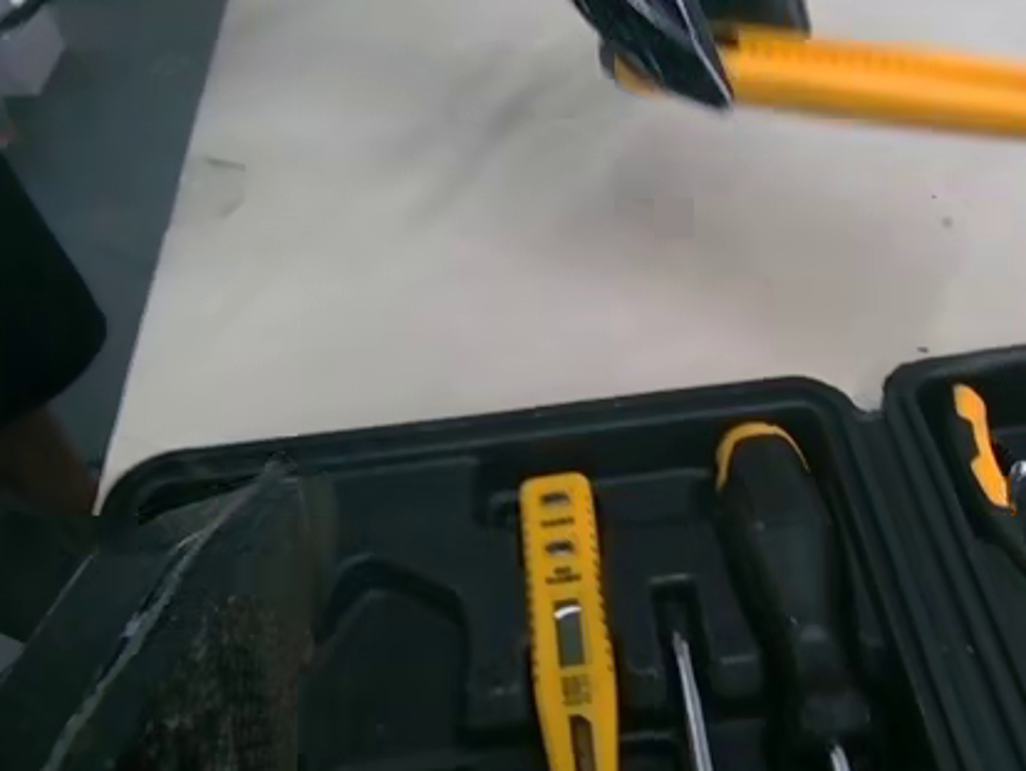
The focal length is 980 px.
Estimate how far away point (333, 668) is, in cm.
22.2
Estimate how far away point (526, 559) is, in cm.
22.9
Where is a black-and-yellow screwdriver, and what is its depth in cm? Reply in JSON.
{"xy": [776, 526], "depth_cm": 22.5}
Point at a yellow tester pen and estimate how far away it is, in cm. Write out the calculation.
Position in the image: (573, 655)
Edges: (543, 736), (617, 729)
Size in the image = √((617 - 543)² + (736 - 729)²) = 74 px
Physical size ≈ 1.5 cm
Distance = focal length · physical size / size in the image = 980 · 1.5 / 74 = 19.9 cm
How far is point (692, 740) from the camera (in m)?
0.201
